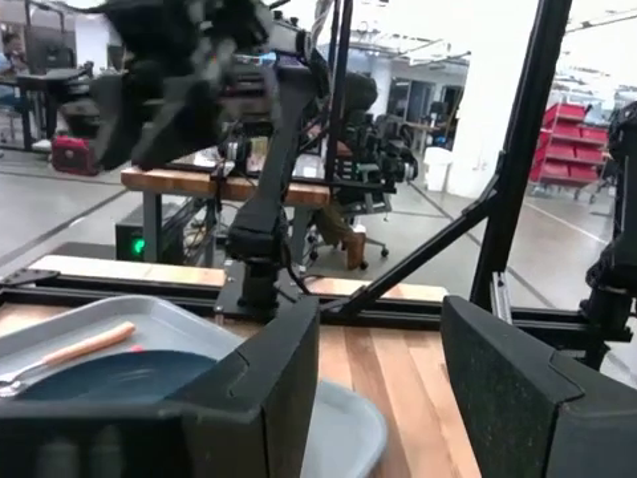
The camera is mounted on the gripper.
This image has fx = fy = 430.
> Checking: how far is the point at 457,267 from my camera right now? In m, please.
3.138 m
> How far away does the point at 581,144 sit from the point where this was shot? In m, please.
5.251 m
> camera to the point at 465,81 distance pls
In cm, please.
503.6 cm
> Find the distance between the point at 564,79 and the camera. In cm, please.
507.8 cm
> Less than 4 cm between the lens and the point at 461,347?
No
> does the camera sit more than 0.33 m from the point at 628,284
Yes
